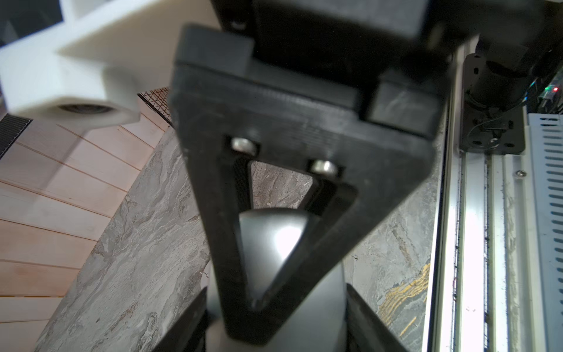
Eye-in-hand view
### Looking at this photo, what's the depth of the spot at (74, 234)?
48.9 cm

### which is deeper the spot at (443, 290) or the spot at (93, 69)
The spot at (443, 290)

### Camera distance of the mouse at (267, 238)?
7.6 cm

### What distance is the spot at (509, 237) from the camera at?
25.4 cm

### What's the as-the-crow-flies distance from the mouse at (267, 238) to the spot at (93, 69)?
7.8 cm

### Tell me how far into the scene the spot at (123, 144) sits, measured from the camera.
55.3 cm

